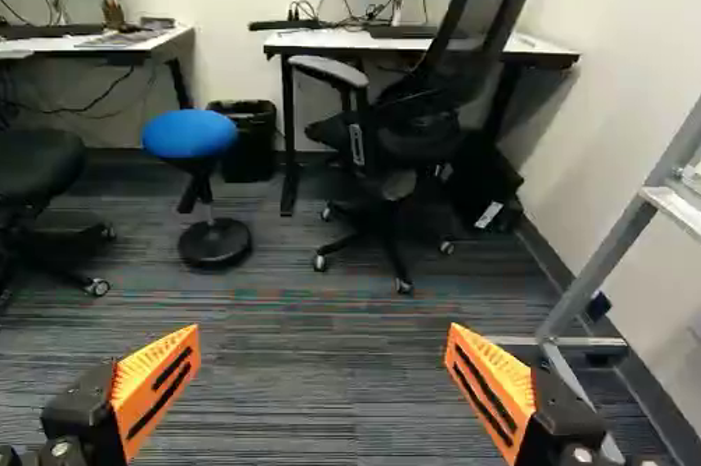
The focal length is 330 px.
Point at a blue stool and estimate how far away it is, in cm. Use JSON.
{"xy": [190, 134], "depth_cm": 109.9}
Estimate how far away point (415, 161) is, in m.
1.127
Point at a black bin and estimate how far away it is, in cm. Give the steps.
Pixel: (250, 140)
Edges: (241, 101), (241, 182)
Size in pixels = 182 − 101 = 81 px
Real size ≈ 46.4 cm
Depth = focal length × real size ÷ size in pixels = 330 × 46.4 ÷ 81 = 189.0 cm
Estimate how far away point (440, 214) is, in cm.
178.8
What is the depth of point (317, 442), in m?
0.928
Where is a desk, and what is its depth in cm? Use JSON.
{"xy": [314, 42], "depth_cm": 133.2}
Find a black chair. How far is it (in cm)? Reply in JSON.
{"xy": [464, 42], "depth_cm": 86.7}
